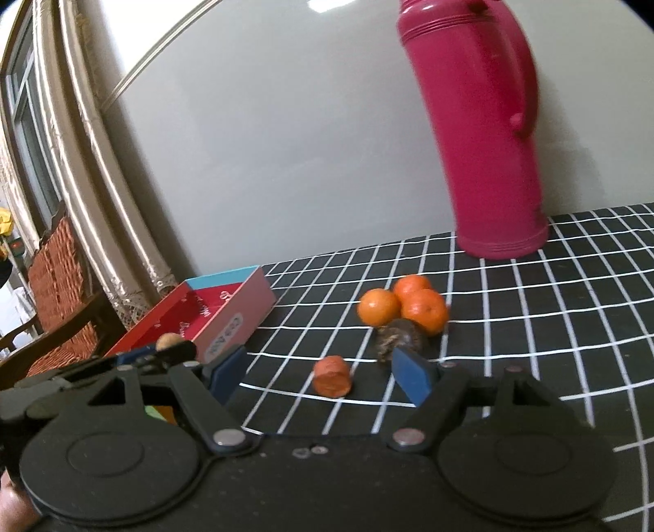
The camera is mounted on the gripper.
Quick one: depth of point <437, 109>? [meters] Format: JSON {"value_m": 0.281}
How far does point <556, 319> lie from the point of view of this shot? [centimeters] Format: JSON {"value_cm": 20.4}
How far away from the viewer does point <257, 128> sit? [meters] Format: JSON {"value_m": 0.489}
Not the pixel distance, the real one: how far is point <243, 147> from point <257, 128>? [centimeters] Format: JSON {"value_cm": 4.9}
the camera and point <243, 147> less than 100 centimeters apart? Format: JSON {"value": true}
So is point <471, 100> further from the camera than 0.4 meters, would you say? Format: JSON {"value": false}
